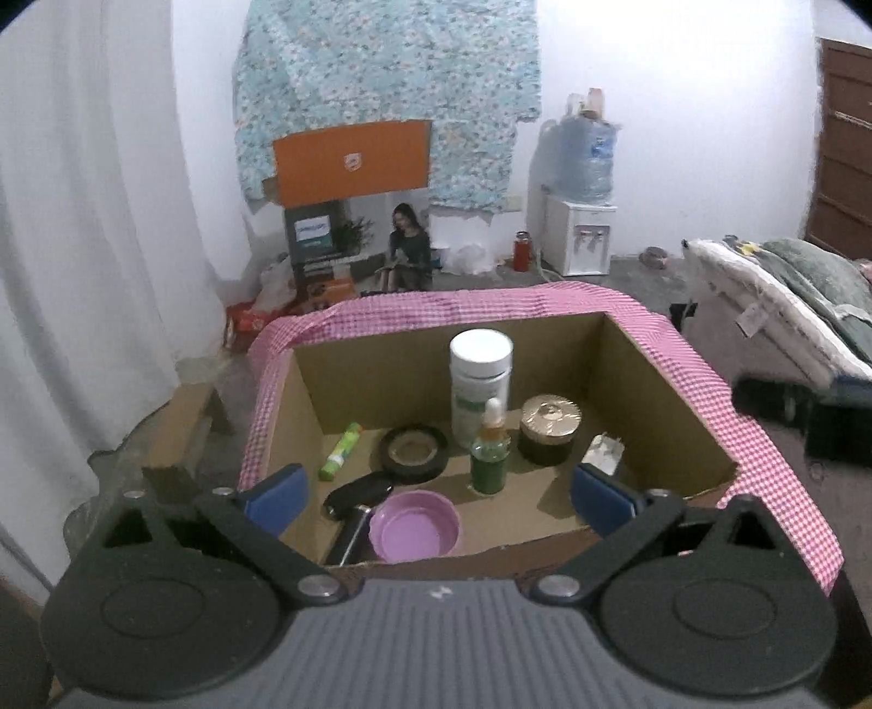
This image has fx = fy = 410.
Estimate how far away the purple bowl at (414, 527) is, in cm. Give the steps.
Actual size ≈ 7.0 cm
Edges: (368, 533), (459, 518)
Size in pixels = √((459 - 368)² + (533 - 518)²) = 92 px
Depth = focal length × actual size / size in pixels = 410 × 7.0 / 92 = 31.2 cm
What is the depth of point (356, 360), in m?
0.37
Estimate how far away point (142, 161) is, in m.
1.03
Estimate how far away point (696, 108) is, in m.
1.54
